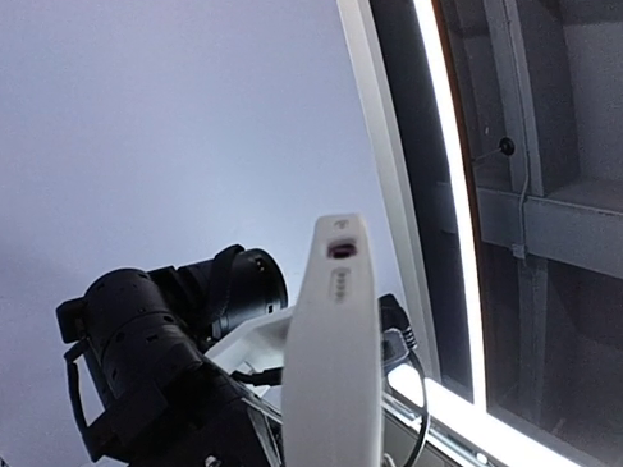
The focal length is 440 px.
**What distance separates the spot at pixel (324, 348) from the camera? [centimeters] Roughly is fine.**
6 cm

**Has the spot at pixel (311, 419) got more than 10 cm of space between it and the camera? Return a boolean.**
false

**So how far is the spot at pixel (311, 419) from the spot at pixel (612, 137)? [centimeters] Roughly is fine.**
271 cm

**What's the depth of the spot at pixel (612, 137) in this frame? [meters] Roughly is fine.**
2.07 m

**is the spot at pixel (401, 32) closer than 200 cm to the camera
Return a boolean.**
false

